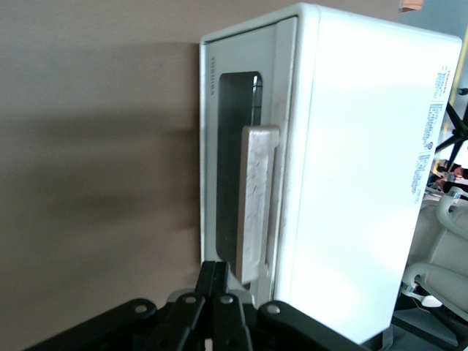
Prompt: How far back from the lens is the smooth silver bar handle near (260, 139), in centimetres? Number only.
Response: 20.7

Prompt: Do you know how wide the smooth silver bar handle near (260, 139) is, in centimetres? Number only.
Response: 2.5

